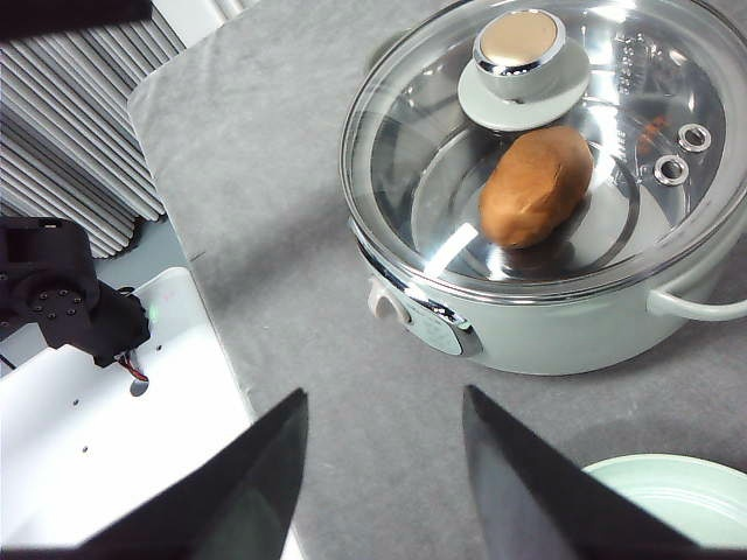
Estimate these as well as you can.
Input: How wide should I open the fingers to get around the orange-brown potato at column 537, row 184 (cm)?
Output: about 6.1 cm
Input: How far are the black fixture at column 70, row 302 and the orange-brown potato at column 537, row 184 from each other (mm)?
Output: about 360 mm
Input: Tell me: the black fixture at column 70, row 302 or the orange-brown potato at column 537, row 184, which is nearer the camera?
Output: the orange-brown potato
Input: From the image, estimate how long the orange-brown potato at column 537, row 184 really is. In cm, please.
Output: about 9.1 cm
